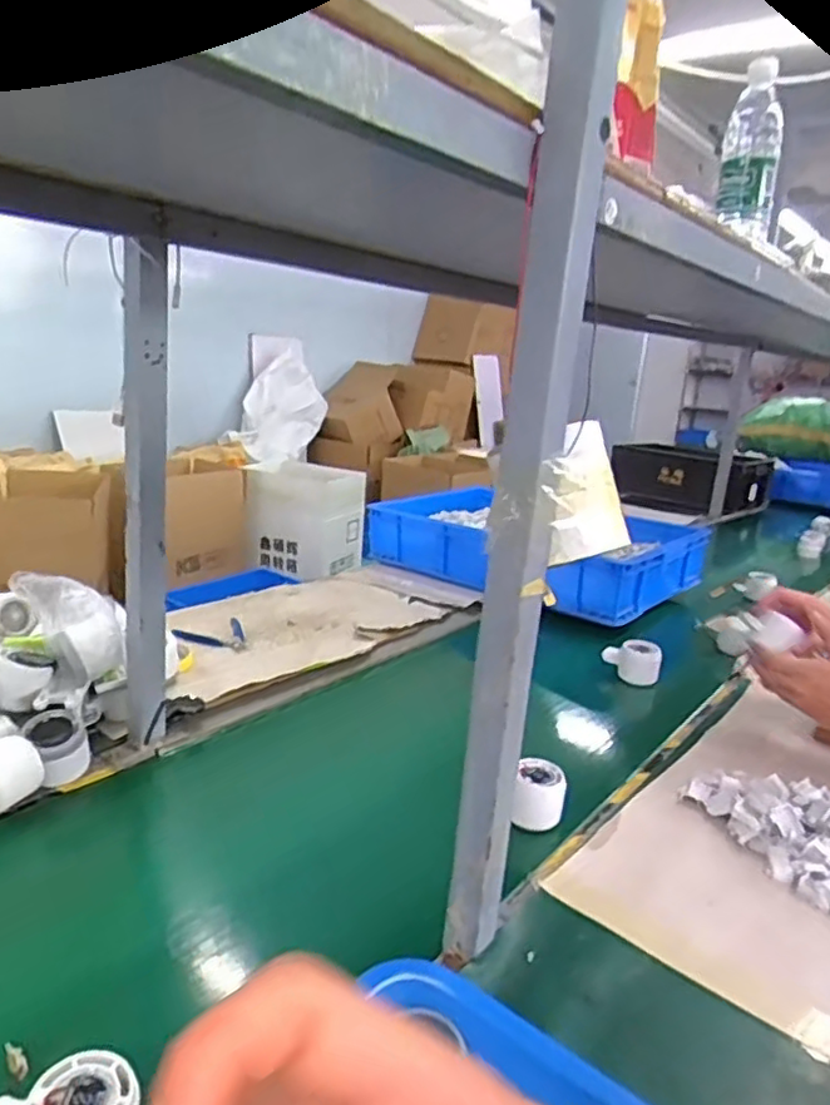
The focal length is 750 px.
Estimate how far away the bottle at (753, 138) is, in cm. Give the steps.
Edges: (766, 56), (740, 233)
Real size ≈ 23.0 cm
Apparent size = sqrt((766 - 740)^2 + (233 - 56)^2) = 179 px
Depth = focal length * real size / apparent size = 750 * 23.0 / 179 = 96.4 cm
